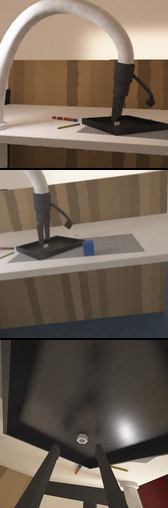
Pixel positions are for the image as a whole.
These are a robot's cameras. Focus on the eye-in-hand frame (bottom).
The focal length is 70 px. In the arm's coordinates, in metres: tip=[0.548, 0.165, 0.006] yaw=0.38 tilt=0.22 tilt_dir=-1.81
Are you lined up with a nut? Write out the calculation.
Nut: at (82, 437)
Going straight down, the gripper lands at: (78, 442)
Gap right in the image ≈ 0.009 m
Gap up in the image ≈ 0.016 m
Image right, in the arm's axes = (cos(yaw), sin(yaw)) = (cos(0.38), sin(0.38)) = (0.929, 0.371)
Image up, in the arm's axes = (-sin(yaw), cos(yaw)) = (-0.371, 0.929)
Move = gap right · image right + gap up · image up = 0.009 · (0.929, 0.371) + 0.016 · (-0.371, 0.929) = (0.002, 0.018) m
New position = tip + move = (0.548, 0.165) + (0.002, 0.018) = (0.550, 0.183) m
Distance to move = √(0.002² + 0.018²) = 0.018 m
Lined up (within 0.02 m)? 0.018 < 0.02, so yes
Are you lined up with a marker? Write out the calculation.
Marker: at (78, 469)
Going straight down, the gripper lands at: (78, 442)
Gap right in the image ≈ -0.011 m
Gap up in the image ≈ -0.200 m
Image right, in the arm's axes = (cos(yaw), sin(yaw)) = (cos(0.38), sin(0.38)) = (0.929, 0.371)
Image up, in the arm's axes = (-sin(yaw), cos(yaw)) = (-0.371, 0.929)
Move = gap right · image right + gap up · image up = -0.011 · (0.929, 0.371) + (-0.200) · (-0.371, 0.929) = (0.064, -0.190) m
New position = tip + move = (0.548, 0.165) + (0.064, -0.190) = (0.612, -0.025) m
Distance to move = √(0.064² + (-0.190)²) = 0.200 m
Lined up (within 0.02 m)? 0.200 ≥ 0.02, so no
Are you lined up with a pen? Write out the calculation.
Pen: at (118, 468)
Going straight down, the gripper lands at: (78, 442)
Gap right in the image ≈ 0.135 m
Gap up in the image ≈ -0.156 m
Image right, in the arm's axes = (cos(yaw), sin(yaw)) = (cos(0.38), sin(0.38)) = (0.929, 0.371)
Image up, in the arm's axes = (-sin(yaw), cos(yaw)) = (-0.371, 0.929)
Move = gap right · image right + gap up · image up = 0.135 · (0.929, 0.371) + (-0.156) · (-0.371, 0.929) = (0.183, -0.095) m
New position = tip + move = (0.548, 0.165) + (0.183, -0.095) = (0.731, 0.070) m
Distance to move = √(0.183² + (-0.095)²) = 0.206 m
Lined up (within 0.02 m)? 0.206 ≥ 0.02, so no
